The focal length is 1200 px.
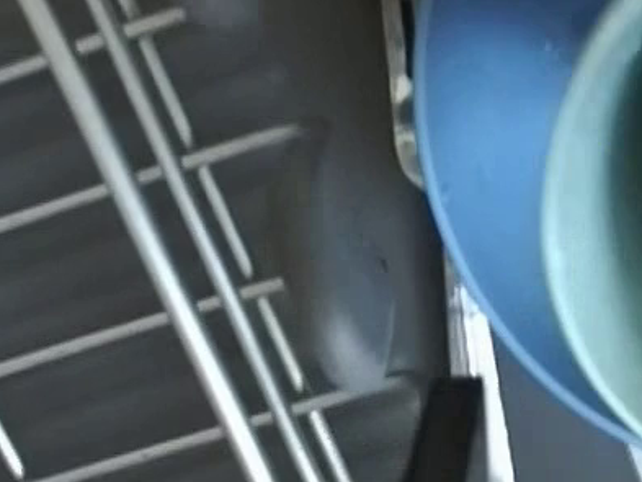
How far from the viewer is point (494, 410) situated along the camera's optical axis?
0.30 metres

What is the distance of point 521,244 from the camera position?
0.26 meters

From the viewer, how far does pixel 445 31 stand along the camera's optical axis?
0.24 metres

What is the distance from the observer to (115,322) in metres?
0.29

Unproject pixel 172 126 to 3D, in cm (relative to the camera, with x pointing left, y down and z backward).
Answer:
(3.0, -2.4, -27.1)

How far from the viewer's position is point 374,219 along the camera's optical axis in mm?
284

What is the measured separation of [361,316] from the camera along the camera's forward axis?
0.619 feet

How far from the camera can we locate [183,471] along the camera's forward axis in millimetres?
298

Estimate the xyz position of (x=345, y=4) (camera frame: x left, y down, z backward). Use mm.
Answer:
(-6, -54, -278)

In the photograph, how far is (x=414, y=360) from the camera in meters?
0.30

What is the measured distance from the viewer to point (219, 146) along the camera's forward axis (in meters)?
0.27
